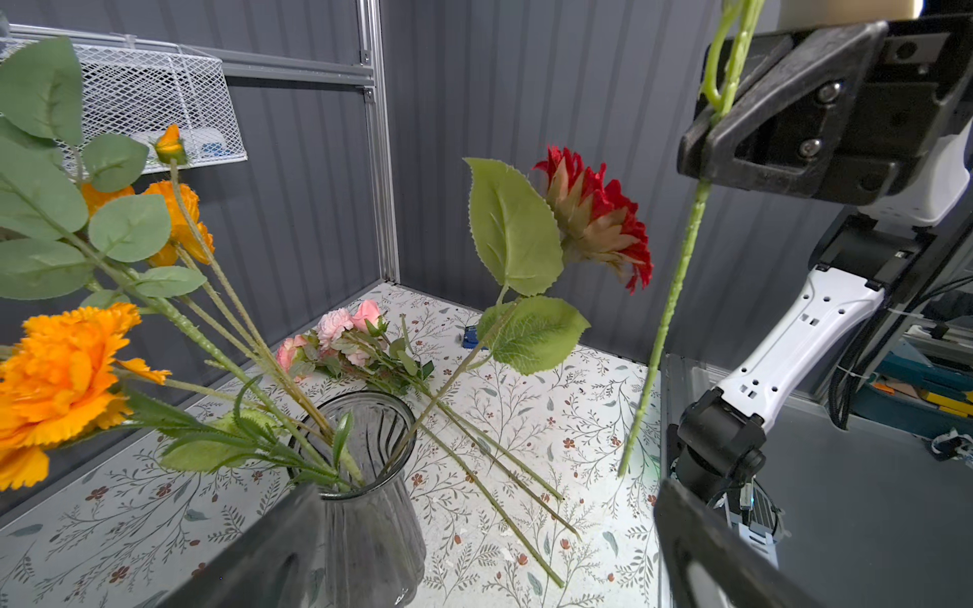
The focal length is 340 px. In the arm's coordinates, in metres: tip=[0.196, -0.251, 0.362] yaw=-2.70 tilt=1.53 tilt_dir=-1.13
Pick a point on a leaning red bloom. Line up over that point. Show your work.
Leaning red bloom: at (594, 222)
Spot straight below the gripper: below the picture
Gap right in the picture ≈ 0.061 m
Gap up in the picture ≈ 0.134 m
Picture right, in the arm's axes = (cos(yaw), sin(yaw)) = (cos(-2.70), sin(-2.70)) = (-0.904, -0.427)
Picture up, in the arm's axes = (-sin(yaw), cos(yaw)) = (0.427, -0.904)
Move = gap right · picture right + gap up · picture up = 0.061 · (-0.904, -0.427) + 0.134 · (0.427, -0.904) = (0.002, -0.147) m
New position = tip + move = (0.196, -0.251) + (0.002, -0.147) = (0.198, -0.398) m
Distance to move = √(0.002² + (-0.147)²) = 0.147 m
Already lined up (within 0.02 m)? 0.147 ≥ 0.02, so no
